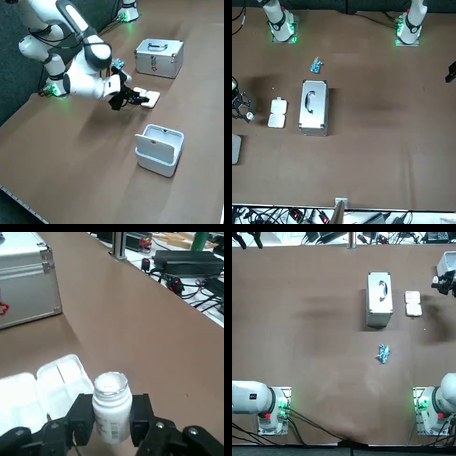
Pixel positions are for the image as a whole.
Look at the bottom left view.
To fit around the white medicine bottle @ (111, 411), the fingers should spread 2.5 cm.
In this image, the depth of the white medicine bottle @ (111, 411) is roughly 11.6 cm.
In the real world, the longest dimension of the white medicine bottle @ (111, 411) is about 5.3 cm.
